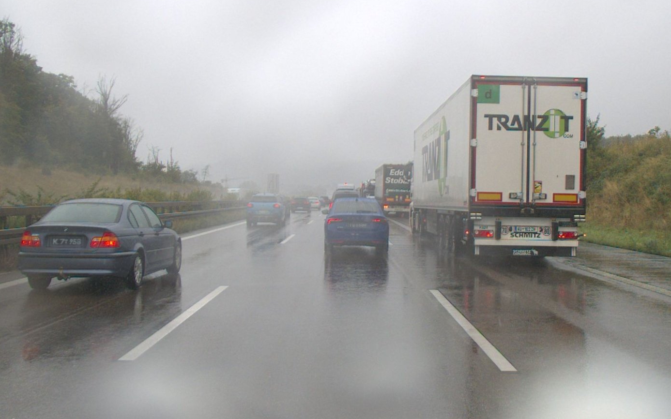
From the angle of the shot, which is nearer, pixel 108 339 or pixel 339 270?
pixel 108 339

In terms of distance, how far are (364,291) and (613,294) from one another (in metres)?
6.38

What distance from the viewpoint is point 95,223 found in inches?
458

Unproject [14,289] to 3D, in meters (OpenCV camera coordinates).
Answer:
(-4.68, 1.12, 11.63)

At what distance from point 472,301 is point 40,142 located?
942 centimetres

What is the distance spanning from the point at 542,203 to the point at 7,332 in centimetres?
1091

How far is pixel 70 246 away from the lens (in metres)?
11.6

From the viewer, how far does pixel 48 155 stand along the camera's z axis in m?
11.5

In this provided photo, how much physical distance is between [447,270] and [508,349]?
9079 millimetres

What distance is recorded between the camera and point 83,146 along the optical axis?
11.8 metres

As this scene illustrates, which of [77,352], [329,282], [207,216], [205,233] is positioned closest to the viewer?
[77,352]

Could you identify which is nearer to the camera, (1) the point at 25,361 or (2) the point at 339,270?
(1) the point at 25,361

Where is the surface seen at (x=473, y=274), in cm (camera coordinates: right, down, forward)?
(299, 135, 1686)

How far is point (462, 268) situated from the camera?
17.0 m

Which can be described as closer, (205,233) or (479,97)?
(479,97)

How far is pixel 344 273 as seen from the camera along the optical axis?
20325 millimetres

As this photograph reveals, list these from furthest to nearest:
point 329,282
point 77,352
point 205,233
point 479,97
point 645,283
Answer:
point 205,233 → point 329,282 → point 479,97 → point 645,283 → point 77,352

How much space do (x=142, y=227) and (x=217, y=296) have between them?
1.53 m

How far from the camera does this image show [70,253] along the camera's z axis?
38.1 ft

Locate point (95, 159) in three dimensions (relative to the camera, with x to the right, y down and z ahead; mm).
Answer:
(-3561, -707, 11745)

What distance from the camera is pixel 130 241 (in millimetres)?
11910

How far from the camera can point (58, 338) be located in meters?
11.5

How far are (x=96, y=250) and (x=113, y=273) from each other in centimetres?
41
